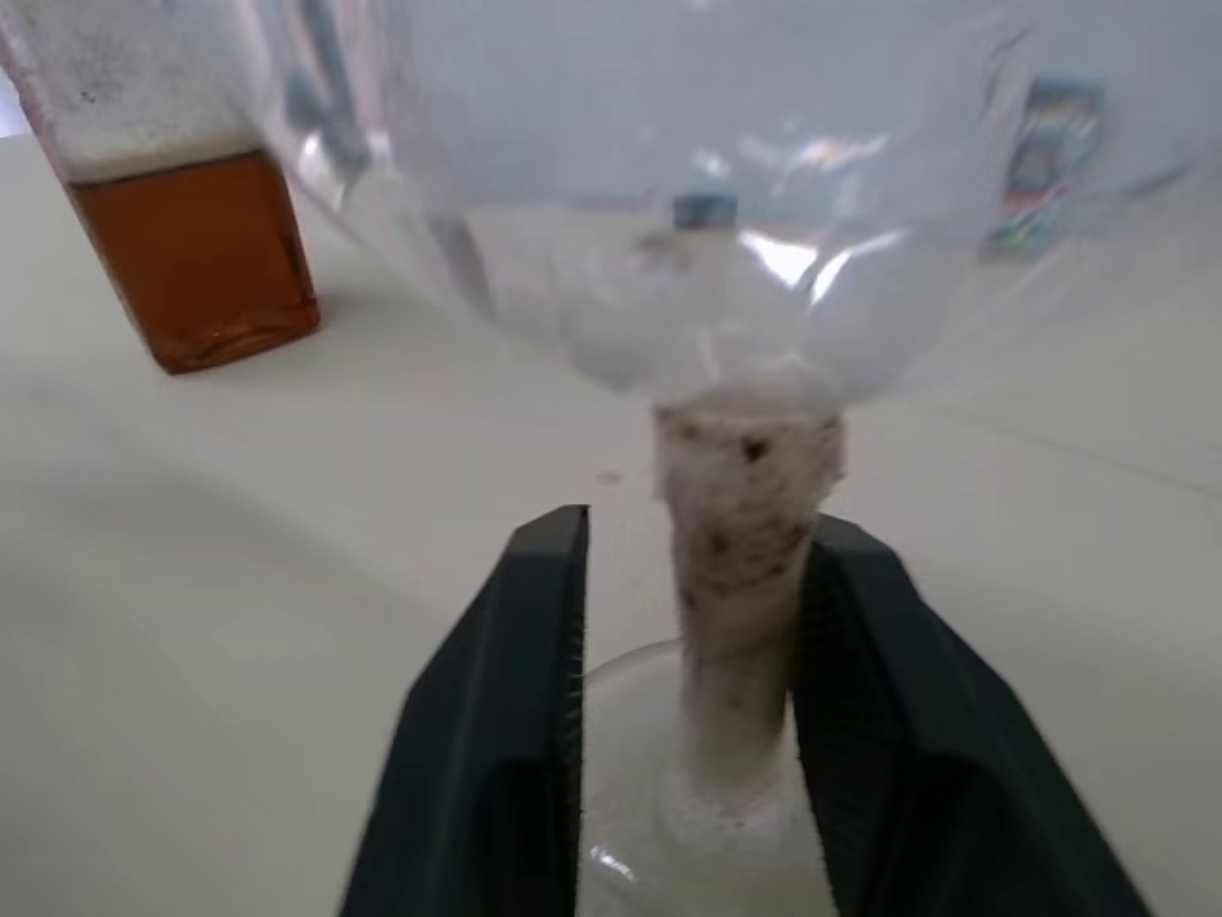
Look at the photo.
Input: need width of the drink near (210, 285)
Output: ~5.8 cm
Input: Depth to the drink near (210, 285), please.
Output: ~24.3 cm
